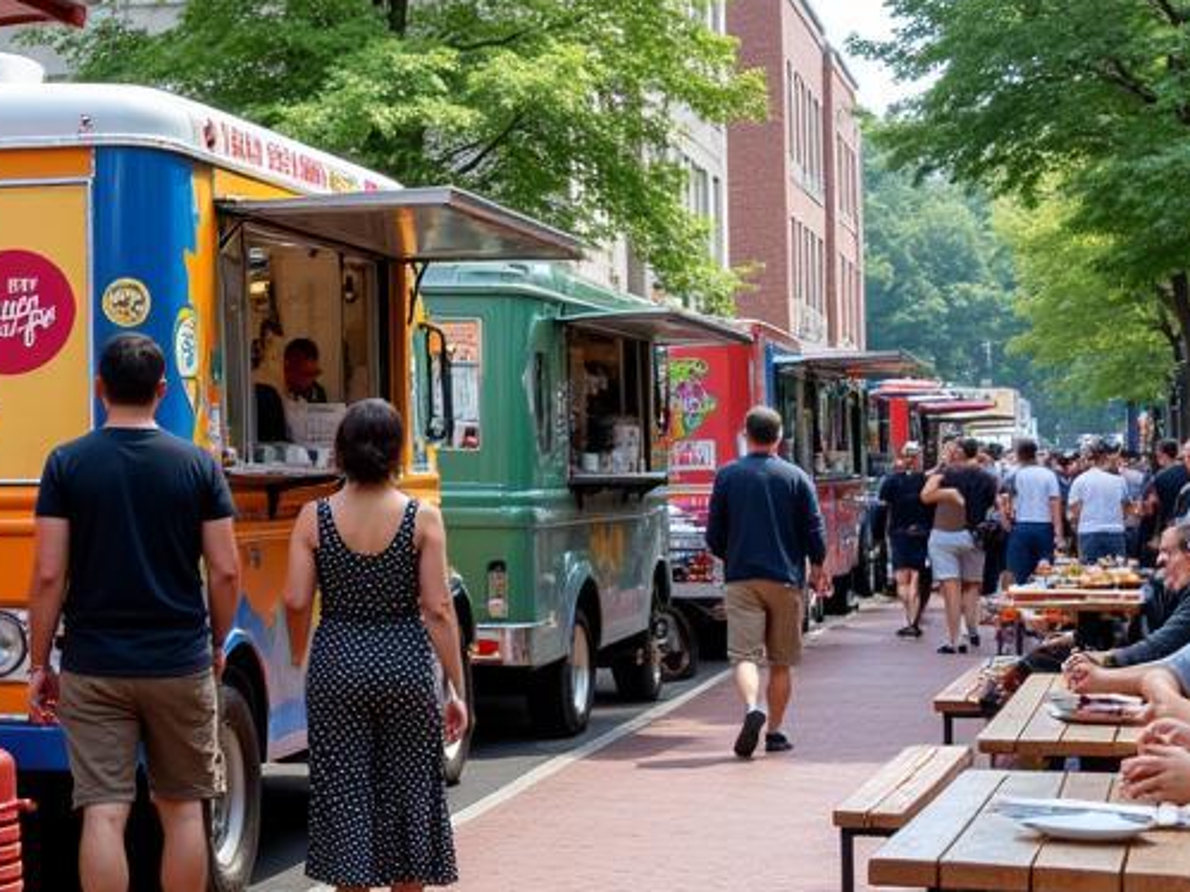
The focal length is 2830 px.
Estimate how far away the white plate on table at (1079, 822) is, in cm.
545.7
